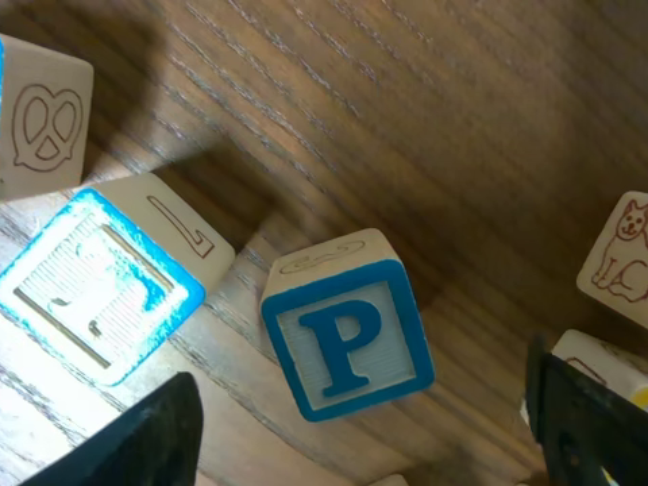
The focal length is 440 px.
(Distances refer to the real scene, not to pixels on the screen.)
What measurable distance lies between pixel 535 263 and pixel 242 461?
0.101 m

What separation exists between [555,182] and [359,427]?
0.087m

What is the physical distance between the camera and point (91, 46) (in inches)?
4.04

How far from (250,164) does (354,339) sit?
0.051 metres

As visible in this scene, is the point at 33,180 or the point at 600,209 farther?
the point at 600,209

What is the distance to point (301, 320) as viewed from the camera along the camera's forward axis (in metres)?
0.086

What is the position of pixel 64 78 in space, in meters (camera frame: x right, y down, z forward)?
(-0.054, -0.034, 0.093)

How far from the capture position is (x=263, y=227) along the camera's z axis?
11.3 centimetres

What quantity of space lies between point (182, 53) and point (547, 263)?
0.351 ft

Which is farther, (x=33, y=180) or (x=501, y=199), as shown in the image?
(x=501, y=199)

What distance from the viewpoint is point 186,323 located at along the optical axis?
0.120m

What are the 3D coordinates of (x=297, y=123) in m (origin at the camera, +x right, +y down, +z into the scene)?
(-0.006, -0.029, 0.107)

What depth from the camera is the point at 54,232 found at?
0.082 meters

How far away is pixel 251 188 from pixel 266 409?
63 millimetres

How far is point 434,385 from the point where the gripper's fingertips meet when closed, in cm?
4.0

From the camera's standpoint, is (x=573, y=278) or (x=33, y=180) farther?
(x=573, y=278)

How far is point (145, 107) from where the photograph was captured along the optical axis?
10.6cm

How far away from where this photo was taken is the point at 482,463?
0.131 meters

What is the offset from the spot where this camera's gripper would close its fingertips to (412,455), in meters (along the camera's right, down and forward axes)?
(0.020, 0.030, 0.036)

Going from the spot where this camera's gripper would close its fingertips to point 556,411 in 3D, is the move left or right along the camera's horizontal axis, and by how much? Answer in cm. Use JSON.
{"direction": "right", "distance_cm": 3.9}

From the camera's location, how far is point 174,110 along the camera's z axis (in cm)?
10.6

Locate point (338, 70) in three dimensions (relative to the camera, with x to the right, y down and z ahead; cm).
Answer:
(0.4, -4.1, 10.4)

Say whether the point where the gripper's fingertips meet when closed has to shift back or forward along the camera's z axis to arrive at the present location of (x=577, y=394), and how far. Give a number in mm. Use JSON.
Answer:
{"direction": "back", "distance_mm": 20}

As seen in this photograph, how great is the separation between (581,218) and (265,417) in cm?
10.4

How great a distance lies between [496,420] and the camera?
0.419ft
